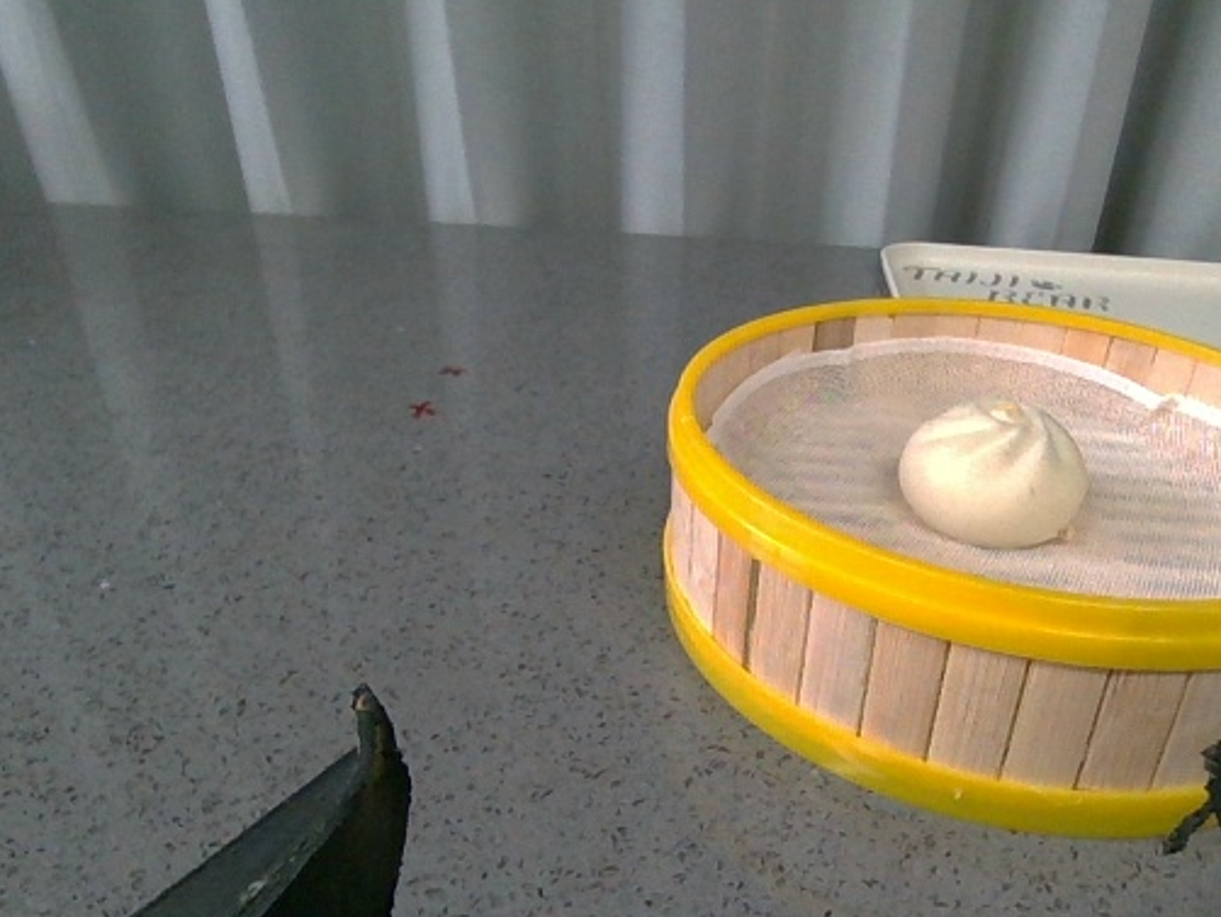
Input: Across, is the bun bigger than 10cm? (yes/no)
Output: no
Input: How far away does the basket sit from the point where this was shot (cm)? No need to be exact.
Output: 22
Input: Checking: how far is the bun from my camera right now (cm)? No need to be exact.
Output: 29
